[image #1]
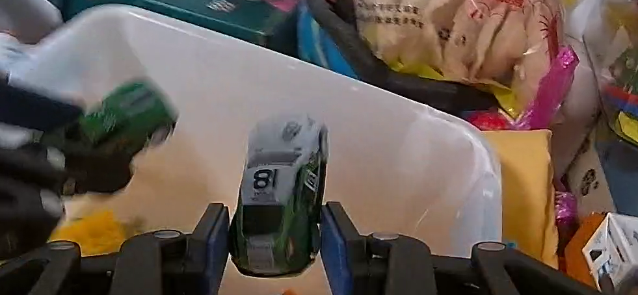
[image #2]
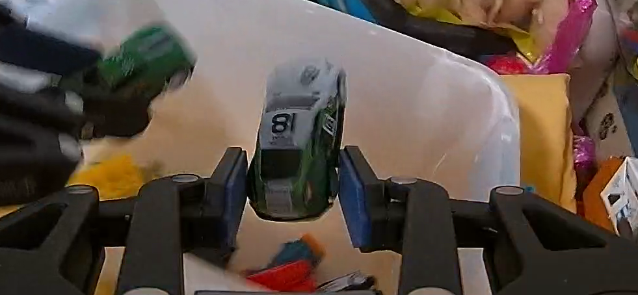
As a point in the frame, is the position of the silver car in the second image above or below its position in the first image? above
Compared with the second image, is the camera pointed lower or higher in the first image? higher
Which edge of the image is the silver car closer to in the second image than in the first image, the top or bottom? top
